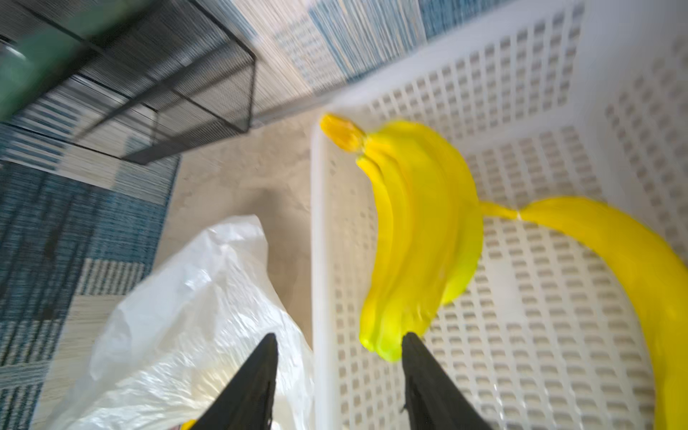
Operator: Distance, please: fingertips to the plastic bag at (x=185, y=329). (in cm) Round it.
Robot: 22 cm
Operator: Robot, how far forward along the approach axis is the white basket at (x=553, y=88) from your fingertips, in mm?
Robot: 173 mm
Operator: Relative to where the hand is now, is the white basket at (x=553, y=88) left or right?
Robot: Right
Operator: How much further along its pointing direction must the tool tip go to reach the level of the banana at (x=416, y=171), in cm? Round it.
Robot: 12 cm
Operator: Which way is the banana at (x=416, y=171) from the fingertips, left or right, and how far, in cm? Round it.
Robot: 6 cm right
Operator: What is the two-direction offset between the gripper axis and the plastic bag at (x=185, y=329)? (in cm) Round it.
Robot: 15 cm left / 11 cm down
